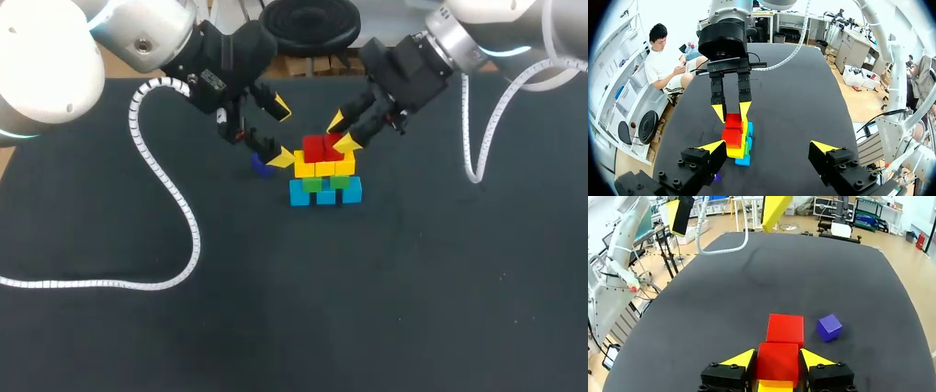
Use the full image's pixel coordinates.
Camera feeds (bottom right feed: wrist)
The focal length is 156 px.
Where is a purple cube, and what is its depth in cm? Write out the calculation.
Pixel: (829, 327)
Opposite edges: (818, 334), (839, 323)
Span in the image = √((839 − 818)² + (334 − 323)²) = 24 px
Real span ≈ 4.0 cm
Distance = focal length × real span / span in the image = 156 × 4.0 / 24 = 26.0 cm
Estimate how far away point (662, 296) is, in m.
0.316
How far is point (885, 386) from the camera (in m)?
0.177
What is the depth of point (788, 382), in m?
0.095
